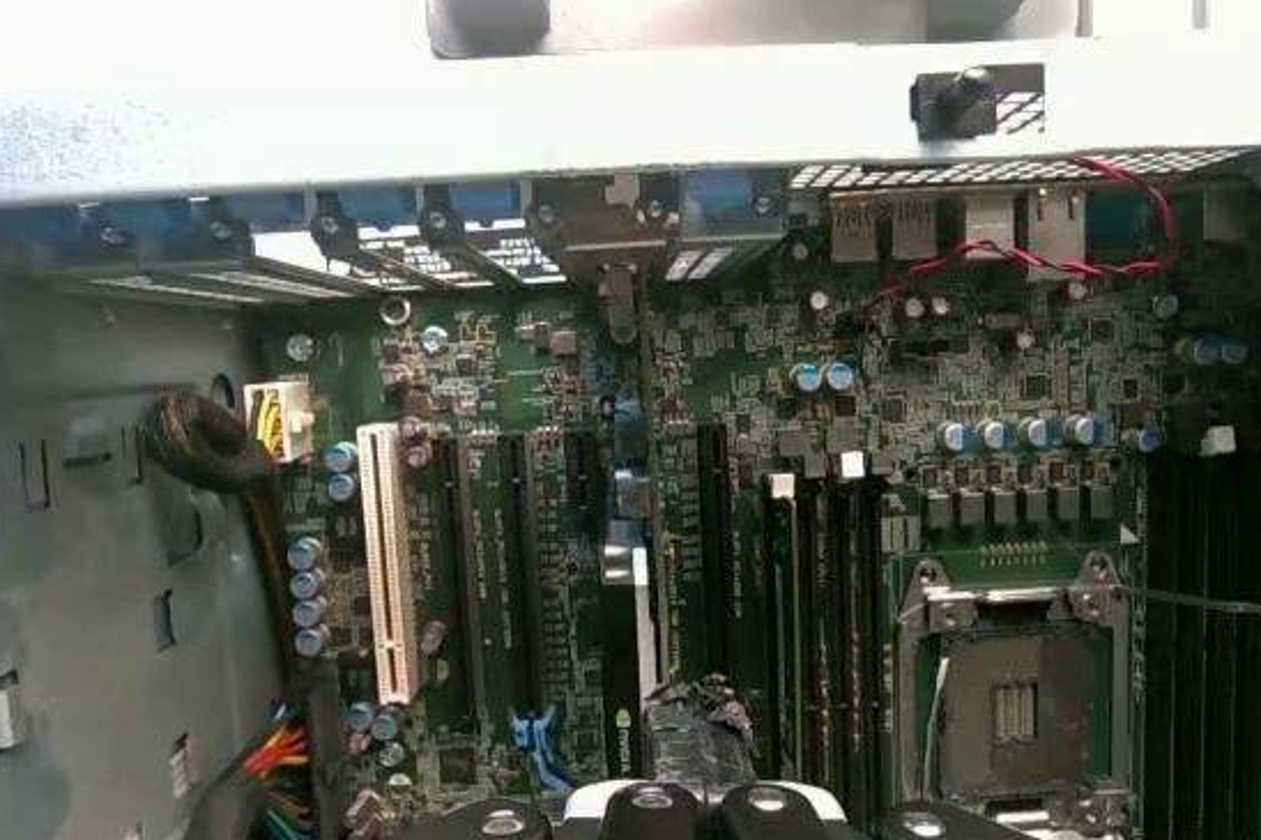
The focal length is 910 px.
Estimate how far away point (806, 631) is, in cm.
28.8
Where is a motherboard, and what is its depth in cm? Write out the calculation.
Location: (818, 495)
Opposite edges: (293, 541), (1147, 528)
Apparent span = √((1147 - 293)² + (541 - 528)²) = 854 px
True span ≈ 27.1 cm
Distance from the camera = focal length · true span / apparent span = 910 · 27.1 / 854 = 28.9 cm
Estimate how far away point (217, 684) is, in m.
0.251
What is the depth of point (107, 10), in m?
0.280
